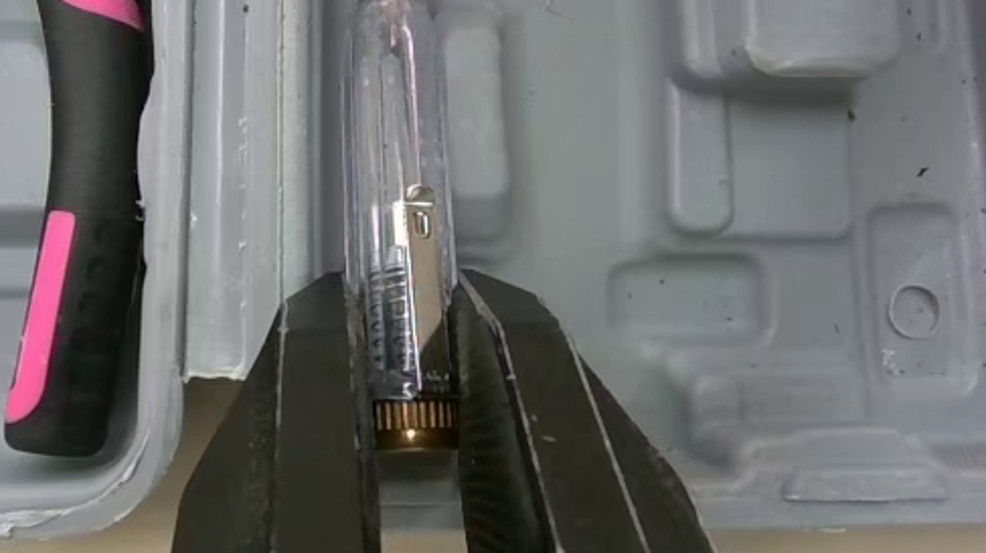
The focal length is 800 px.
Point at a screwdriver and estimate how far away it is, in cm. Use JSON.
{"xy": [385, 57], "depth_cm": 10.6}
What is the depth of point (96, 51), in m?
0.106
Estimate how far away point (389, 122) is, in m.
0.105
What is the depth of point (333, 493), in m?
0.060
